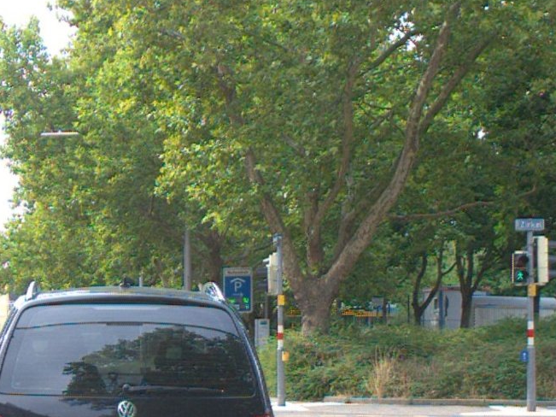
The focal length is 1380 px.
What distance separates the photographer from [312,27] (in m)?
27.9

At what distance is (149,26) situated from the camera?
3004 centimetres

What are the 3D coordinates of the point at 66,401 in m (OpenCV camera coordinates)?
(-1.05, 0.91, 6.78)

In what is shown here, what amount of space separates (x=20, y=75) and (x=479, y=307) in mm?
23910

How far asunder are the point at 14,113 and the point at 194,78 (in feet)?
70.1

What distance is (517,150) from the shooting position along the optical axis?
3965 cm

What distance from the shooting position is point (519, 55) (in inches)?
1192

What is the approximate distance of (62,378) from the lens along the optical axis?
7.13 m

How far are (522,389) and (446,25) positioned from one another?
7.45m

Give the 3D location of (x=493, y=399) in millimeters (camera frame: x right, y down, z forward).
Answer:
(4309, 3683, 28332)

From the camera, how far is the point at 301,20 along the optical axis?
94.8 ft

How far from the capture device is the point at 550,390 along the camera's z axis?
2833cm

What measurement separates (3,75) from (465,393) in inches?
1032

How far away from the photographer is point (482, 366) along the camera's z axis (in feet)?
94.8

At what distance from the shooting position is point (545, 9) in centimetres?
2676

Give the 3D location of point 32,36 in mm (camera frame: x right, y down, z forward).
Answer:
(-9000, -6032, 50429)
